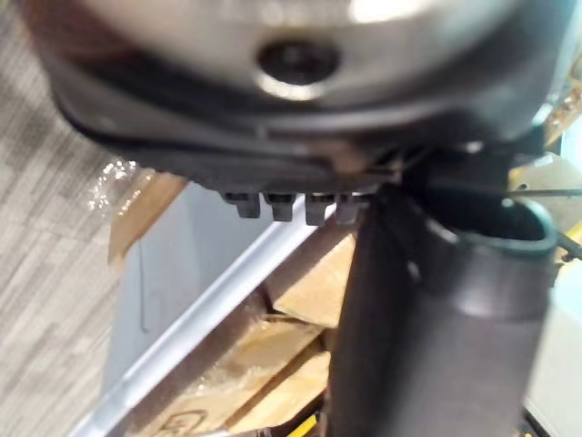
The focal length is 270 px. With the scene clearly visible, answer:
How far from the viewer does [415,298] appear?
49 millimetres

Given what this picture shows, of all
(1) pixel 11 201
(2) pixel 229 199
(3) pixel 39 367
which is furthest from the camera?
(3) pixel 39 367

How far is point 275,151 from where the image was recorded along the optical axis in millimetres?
54

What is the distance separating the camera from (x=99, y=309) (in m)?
1.087

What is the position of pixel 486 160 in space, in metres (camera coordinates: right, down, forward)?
(0.033, -0.013, 0.050)

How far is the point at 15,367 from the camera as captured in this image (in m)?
1.086

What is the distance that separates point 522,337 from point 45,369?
1757mm

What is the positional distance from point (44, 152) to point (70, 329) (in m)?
0.785

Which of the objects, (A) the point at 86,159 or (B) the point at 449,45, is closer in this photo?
(B) the point at 449,45

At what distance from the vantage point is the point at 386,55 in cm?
4.1

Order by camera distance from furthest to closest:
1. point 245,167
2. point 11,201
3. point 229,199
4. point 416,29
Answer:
point 11,201, point 229,199, point 245,167, point 416,29

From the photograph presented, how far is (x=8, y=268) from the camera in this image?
2.607 feet

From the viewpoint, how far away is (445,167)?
0.166 ft

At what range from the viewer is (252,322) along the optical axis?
316 millimetres

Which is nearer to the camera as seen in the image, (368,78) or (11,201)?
(368,78)

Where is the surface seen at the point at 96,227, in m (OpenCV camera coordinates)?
(-0.638, -0.020, 0.835)

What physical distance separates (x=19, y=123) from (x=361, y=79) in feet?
2.878

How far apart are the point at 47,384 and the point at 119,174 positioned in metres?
1.283

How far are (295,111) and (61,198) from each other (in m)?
0.960

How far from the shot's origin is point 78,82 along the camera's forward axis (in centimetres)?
4.4

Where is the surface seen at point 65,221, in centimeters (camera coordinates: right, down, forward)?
(-69.4, -3.5, 78.4)

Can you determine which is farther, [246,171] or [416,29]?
[246,171]
